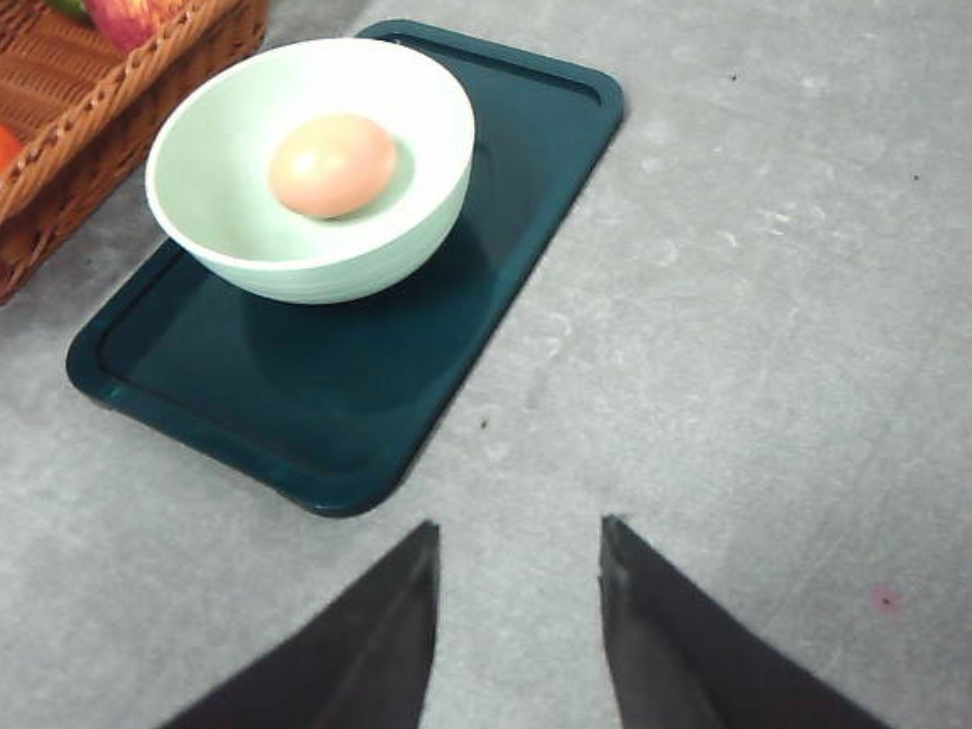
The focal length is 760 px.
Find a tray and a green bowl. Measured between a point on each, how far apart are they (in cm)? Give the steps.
Tray: pixel (321, 400), depth ≈ 31.5 cm
Green bowl: pixel (211, 201), depth ≈ 32.8 cm
Offset in the image plane ≈ 9.8 cm
Depth offset = 32.8 - 31.5 = 1.3 cm
Straight-line distance = sqrt(offset in the image plane^2 + depth offset^2) = sqrt(9.8^2 + 1.3^2) = 9.9 cm
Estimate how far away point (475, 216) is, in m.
0.365
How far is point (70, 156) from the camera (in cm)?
32.6
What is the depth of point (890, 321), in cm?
32.3
